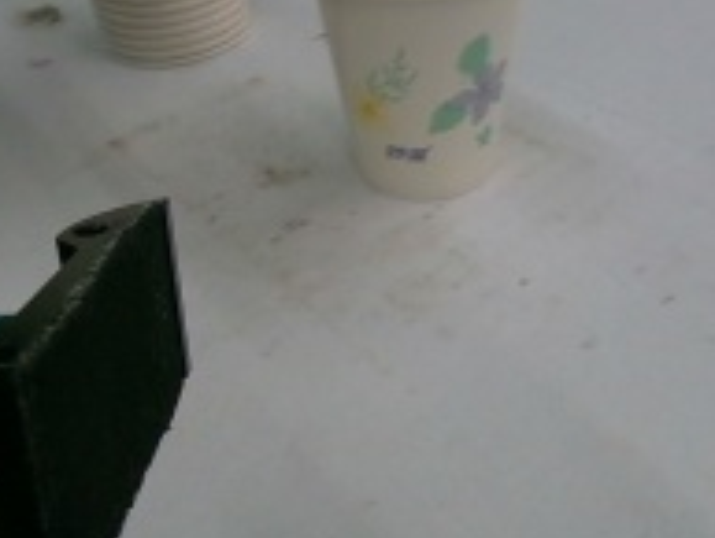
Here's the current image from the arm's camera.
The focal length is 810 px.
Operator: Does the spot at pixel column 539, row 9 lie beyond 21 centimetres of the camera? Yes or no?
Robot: Yes
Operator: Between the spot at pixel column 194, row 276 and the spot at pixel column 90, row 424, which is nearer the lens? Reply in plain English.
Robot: In the depth comparison of the spot at pixel column 90, row 424 and the spot at pixel column 194, row 276, the closer one is the spot at pixel column 90, row 424.
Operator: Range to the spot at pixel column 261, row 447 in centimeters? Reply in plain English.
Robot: The photo places the spot at pixel column 261, row 447 at a depth of 21.5 centimetres.
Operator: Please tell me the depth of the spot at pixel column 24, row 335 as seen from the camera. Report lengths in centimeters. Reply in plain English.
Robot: The spot at pixel column 24, row 335 sits 7.6 centimetres from the camera.
